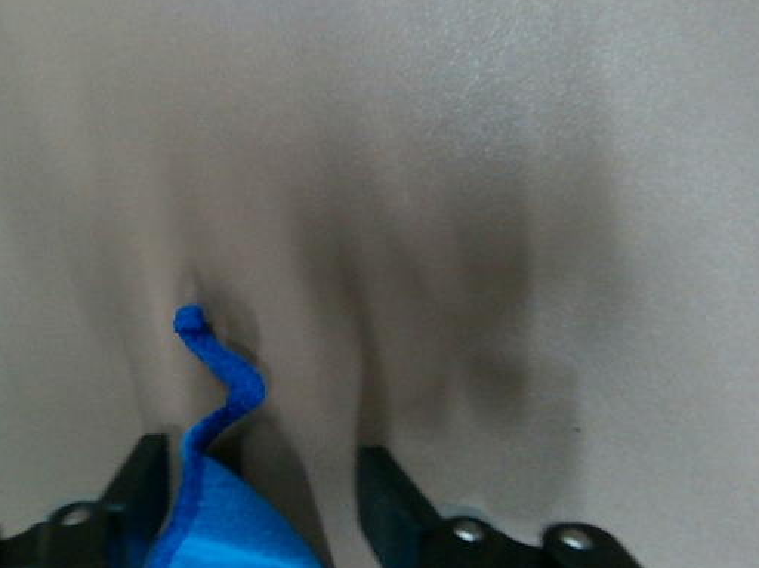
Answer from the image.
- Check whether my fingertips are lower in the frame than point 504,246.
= yes
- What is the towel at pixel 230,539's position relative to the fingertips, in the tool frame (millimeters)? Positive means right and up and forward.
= [-8, -3, -30]
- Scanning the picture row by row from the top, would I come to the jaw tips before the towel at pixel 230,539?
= yes
